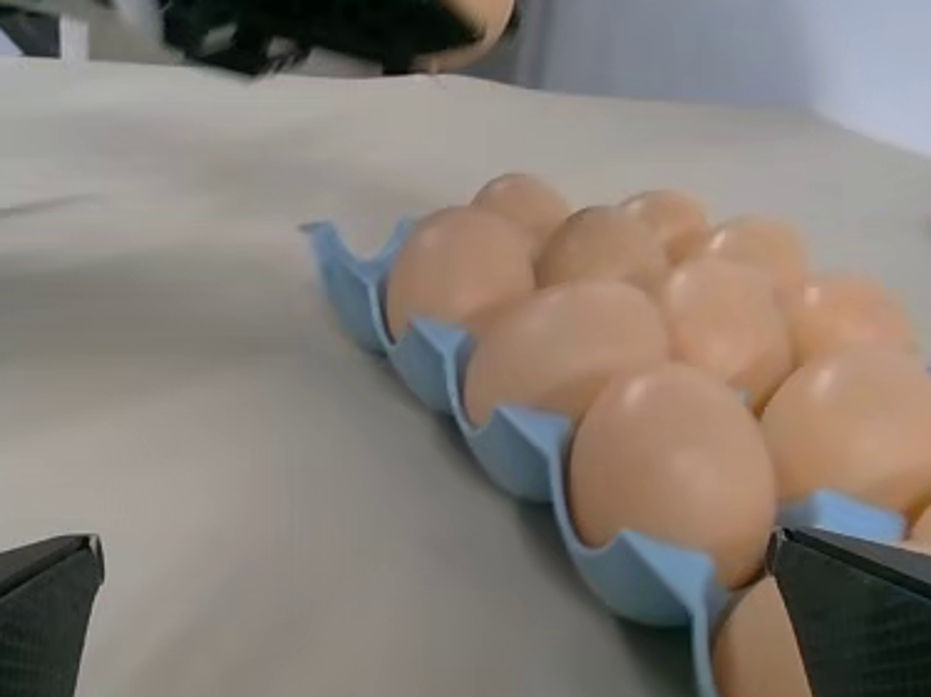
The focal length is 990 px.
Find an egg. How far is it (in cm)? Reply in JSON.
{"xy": [669, 462], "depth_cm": 18.6}
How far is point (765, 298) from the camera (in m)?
0.247
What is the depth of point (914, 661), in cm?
7.7
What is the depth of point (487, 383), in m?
0.224
